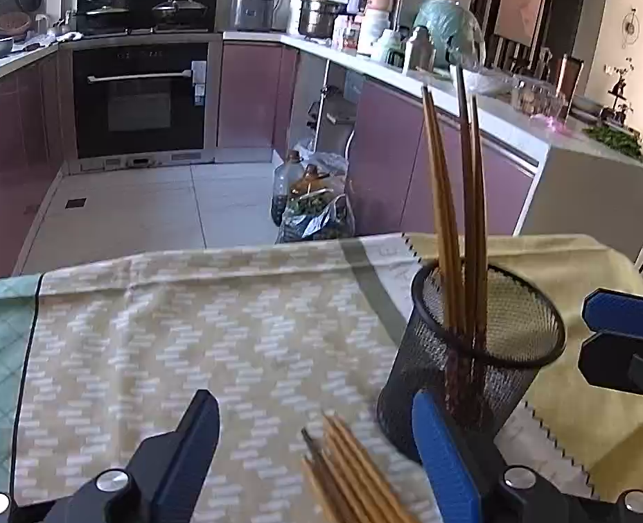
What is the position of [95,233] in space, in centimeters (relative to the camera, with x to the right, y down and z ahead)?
(-97.7, -13.3, 167.1)

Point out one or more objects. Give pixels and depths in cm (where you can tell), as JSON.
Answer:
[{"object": "patterned tablecloth", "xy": [173, 338], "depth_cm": 28.4}, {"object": "oven", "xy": [141, 98], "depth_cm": 206.3}, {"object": "black mesh cup", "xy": [479, 358]}]

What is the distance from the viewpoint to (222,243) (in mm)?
1737

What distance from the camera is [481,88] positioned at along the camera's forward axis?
1.050m

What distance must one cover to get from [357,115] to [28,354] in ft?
4.472

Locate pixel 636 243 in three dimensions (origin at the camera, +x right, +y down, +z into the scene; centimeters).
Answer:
(88.6, -6.4, 96.2)

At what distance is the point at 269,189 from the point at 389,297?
6.368 ft

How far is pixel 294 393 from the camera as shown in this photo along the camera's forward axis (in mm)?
262

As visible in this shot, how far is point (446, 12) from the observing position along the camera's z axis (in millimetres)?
1465

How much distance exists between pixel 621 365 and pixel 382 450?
0.159 m

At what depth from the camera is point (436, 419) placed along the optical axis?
0.322 ft

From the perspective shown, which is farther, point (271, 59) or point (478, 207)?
point (271, 59)

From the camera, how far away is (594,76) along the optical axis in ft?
11.680

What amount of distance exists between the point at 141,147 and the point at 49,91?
0.643 metres

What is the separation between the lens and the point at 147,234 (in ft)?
5.667

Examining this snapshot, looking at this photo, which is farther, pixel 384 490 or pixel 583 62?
pixel 583 62

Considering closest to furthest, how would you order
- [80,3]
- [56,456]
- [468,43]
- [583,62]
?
1. [56,456]
2. [583,62]
3. [468,43]
4. [80,3]

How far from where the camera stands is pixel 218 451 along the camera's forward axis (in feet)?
0.715
